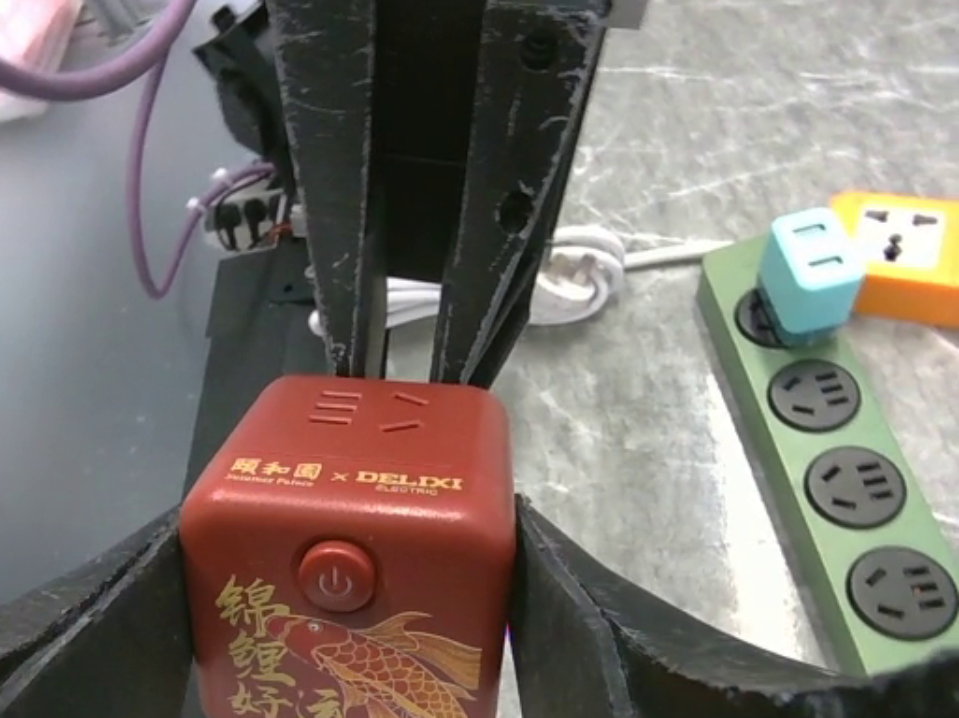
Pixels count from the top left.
1. If the camera turned away from the plug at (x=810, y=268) by mistake, from which edge of the view would the plug leave, left or right?
right
2. If a hook dragged the plug horizontally until it reached the nearer side edge of the picture, would it move left or right?
right
